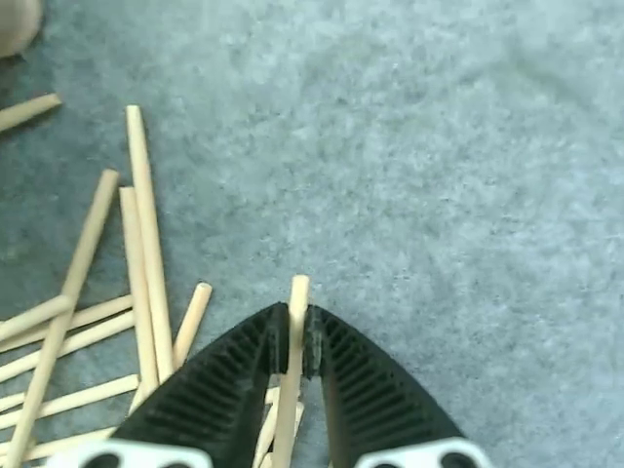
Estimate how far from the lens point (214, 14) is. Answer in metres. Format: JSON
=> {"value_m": 0.130}
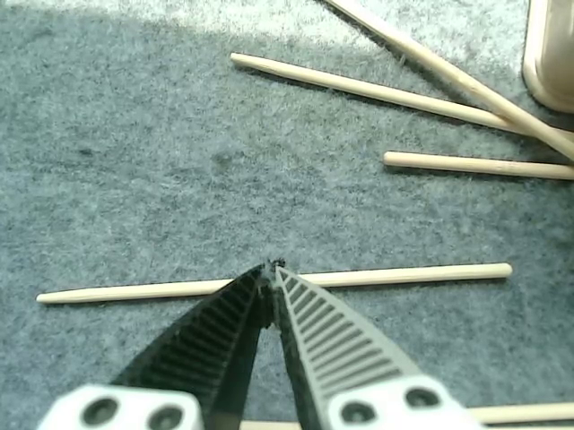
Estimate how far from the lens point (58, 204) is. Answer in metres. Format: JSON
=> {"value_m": 0.180}
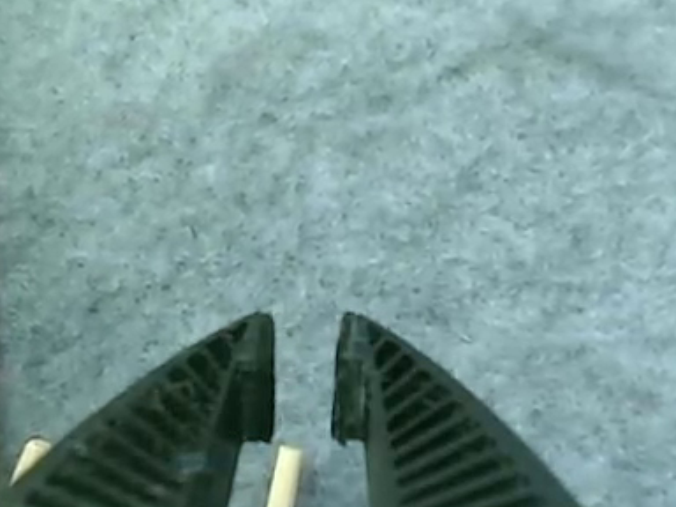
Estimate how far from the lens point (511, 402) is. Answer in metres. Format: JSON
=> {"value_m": 0.151}
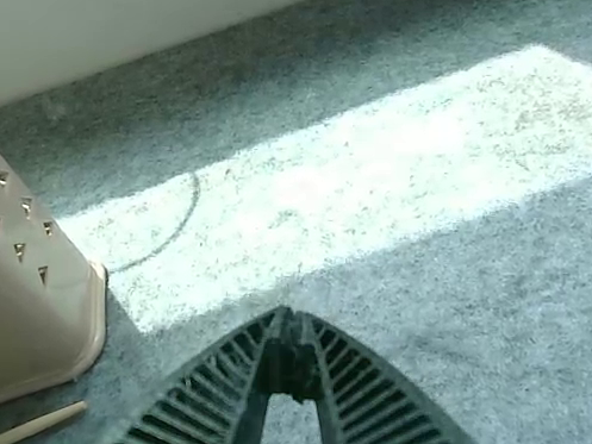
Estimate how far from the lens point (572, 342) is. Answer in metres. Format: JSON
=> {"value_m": 0.207}
